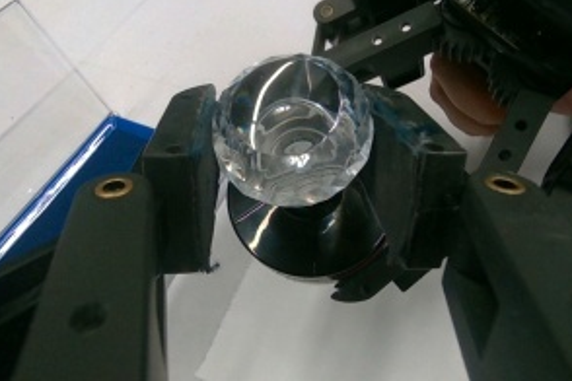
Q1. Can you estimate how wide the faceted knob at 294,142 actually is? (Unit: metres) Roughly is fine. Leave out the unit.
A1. 0.04

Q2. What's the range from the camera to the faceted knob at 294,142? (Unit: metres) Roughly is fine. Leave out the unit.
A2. 0.09

